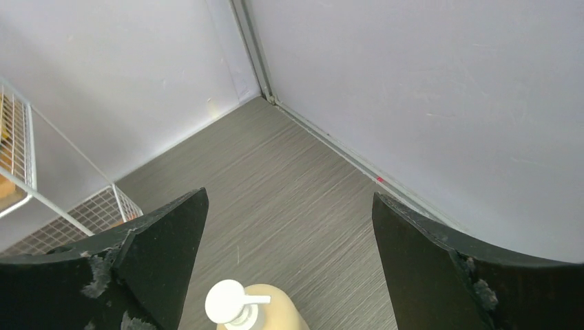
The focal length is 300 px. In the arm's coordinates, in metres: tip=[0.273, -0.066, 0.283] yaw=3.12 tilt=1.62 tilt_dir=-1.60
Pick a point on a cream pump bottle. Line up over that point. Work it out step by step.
Cream pump bottle: pixel (240, 313)
Spot straight below the gripper: below the image
Error right in the image ~ -0.055 m
Error up in the image ~ -0.025 m, ignoring height (the point only appears above the landing spot because of the viewpoint)
Image right, in the arm's axes = (cos(yaw), sin(yaw)) = (cos(3.12), sin(3.12)) = (-1.000, 0.022)
Image up, in the arm's axes = (-sin(yaw), cos(yaw)) = (-0.022, -1.000)
Move = error right * image right + error up * image up = -0.055 * (-1.000, 0.022) + (-0.025) * (-0.022, -1.000) = (0.056, 0.024) m
New position = tip + move = (0.273, -0.066) + (0.056, 0.024) = (0.329, -0.042) m
Distance to move = sqrt(0.056**2 + 0.024**2) = 0.061 m
Lined up already (within 0.02 m)? 0.061 >= 0.02, so no
